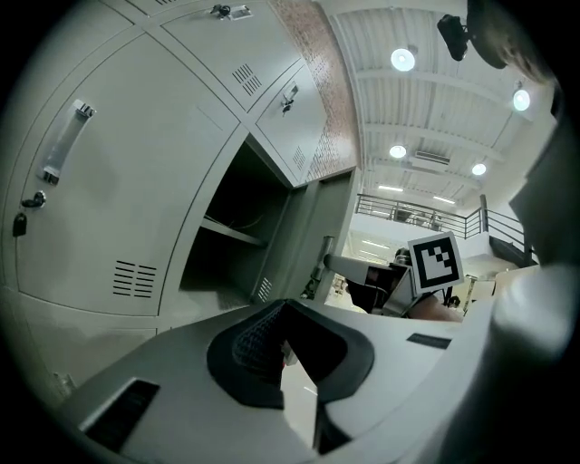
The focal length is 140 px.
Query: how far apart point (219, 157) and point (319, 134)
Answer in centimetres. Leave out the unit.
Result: 50.4
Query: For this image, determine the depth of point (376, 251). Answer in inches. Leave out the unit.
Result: 197.7
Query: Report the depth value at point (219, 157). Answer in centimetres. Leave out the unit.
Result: 22.0
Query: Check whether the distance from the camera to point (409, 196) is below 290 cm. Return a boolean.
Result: false
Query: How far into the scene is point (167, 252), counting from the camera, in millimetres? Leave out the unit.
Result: 181
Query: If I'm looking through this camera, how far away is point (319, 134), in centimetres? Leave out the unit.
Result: 53.1
